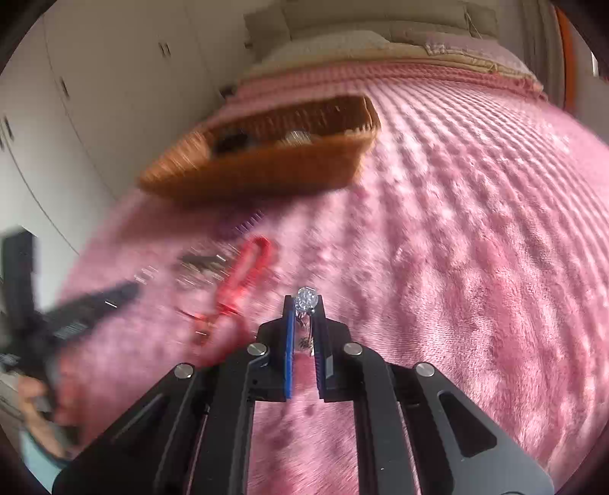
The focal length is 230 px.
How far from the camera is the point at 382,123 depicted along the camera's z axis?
12.60 inches

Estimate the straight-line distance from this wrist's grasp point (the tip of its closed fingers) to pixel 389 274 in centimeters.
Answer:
6.0

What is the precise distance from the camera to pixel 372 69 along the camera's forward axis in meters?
0.74

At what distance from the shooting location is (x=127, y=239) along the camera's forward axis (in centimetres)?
27.0

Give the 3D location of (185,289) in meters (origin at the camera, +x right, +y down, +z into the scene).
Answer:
(-0.100, 0.036, 0.179)

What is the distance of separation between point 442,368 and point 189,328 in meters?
0.17

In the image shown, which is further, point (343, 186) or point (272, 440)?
point (343, 186)

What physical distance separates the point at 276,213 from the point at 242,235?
0.04m

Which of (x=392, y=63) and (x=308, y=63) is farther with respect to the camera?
(x=308, y=63)

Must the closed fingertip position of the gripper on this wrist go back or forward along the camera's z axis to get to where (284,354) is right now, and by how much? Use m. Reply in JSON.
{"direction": "back", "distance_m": 0.050}

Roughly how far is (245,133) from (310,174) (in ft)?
0.41

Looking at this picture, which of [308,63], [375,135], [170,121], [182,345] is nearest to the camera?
[182,345]

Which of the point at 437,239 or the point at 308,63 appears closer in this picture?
the point at 437,239

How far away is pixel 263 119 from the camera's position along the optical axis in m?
0.31

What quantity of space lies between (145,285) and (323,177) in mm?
202

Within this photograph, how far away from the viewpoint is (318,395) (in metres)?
0.11

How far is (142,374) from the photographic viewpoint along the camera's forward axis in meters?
0.13

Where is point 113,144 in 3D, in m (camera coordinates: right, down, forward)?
(-0.982, -0.533, 0.824)

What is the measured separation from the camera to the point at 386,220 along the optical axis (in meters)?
0.18

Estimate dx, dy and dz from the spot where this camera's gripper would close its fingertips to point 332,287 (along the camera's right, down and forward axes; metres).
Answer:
(0.017, -0.010, 0.022)

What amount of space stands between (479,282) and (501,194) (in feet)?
0.39

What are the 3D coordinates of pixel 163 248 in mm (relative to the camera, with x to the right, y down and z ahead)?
(-157, 1, 228)

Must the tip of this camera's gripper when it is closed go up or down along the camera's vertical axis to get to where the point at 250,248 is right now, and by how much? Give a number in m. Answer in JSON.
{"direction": "up", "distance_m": 0.035}

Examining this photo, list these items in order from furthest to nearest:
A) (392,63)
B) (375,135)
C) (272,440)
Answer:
(392,63)
(375,135)
(272,440)

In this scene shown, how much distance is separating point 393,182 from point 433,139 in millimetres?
127

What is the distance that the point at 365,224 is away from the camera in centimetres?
18.0

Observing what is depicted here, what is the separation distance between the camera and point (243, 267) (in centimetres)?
18.1
